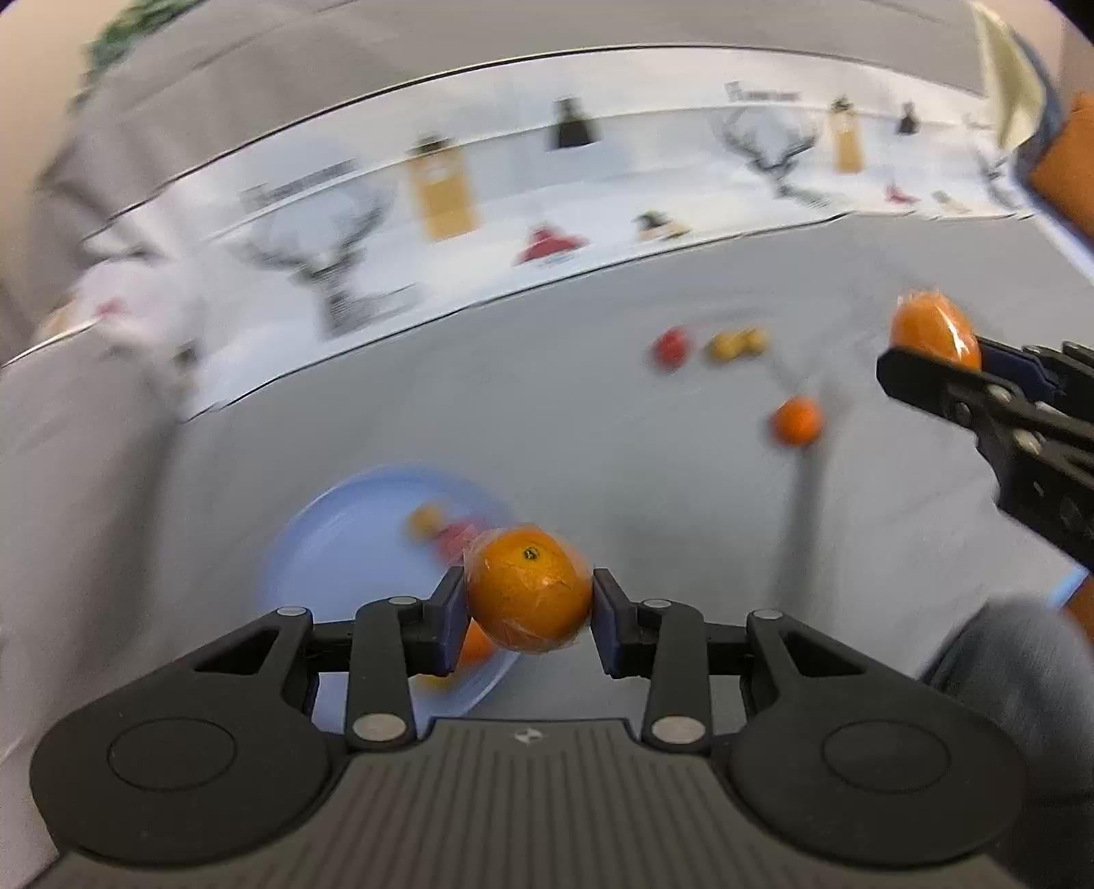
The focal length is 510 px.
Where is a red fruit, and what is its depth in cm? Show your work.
Pixel: (671, 346)
Endpoints: (655, 365), (688, 335)
Apparent size = sqrt((688 - 655)**2 + (365 - 335)**2) = 45 px
Actual size ~ 3.9 cm
Distance from the camera = focal length * actual size / apparent size = 510 * 3.9 / 45 = 44.2 cm
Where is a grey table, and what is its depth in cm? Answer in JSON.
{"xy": [616, 445], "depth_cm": 39.0}
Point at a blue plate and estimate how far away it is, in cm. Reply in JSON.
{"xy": [342, 548], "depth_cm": 35.6}
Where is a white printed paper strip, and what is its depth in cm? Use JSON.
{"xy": [479, 226], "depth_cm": 55.6}
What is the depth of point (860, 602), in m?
0.281
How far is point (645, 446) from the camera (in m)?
0.386
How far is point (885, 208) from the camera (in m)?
0.557
